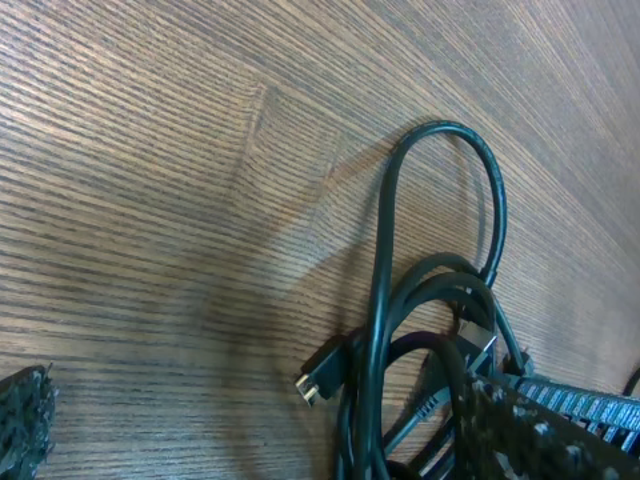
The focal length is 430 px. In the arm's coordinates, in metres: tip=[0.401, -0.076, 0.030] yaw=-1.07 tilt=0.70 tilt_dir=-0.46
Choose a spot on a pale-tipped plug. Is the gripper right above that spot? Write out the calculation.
Pale-tipped plug: at (318, 378)
Going straight down, the gripper lands at: (179, 341)
Error right in the picture ≈ 0.053 m
Error up in the picture ≈ -0.021 m
Picture right, in the arm's axes = (cos(yaw), sin(yaw)) = (cos(-1.07), sin(-1.07)) = (0.480, -0.877)
Picture up, in the arm's axes = (-sin(yaw), cos(yaw)) = (0.877, 0.480)
Move = error right · picture right + error up · picture up = 0.053 · (0.480, -0.877) + (-0.021) · (0.877, 0.480) = (0.007, -0.057) m
Target = tip + move = (0.401, -0.076) + (0.007, -0.057) = (0.408, -0.133) m
Distance to move = √(0.007² + (-0.057)²) = 0.057 m
Lined up (within 0.02 m)? 0.057 ≥ 0.02, so no
